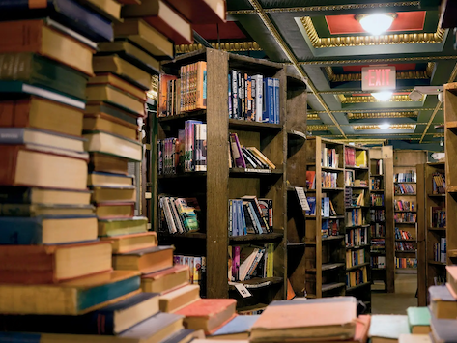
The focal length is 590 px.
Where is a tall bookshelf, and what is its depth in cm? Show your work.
Location: (226, 177)
Edge pixels: (216, 51), (238, 308)
Size in pixels = sqrt((238 - 216)^2 + (308 - 51)^2) = 258 px
True size: about 196.4 cm
Distance = focal length * true size / size in pixels = 590 * 196.4 / 258 = 449.1 cm
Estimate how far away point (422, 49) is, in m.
6.239
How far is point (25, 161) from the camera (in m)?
2.256
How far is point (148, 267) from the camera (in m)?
2.535
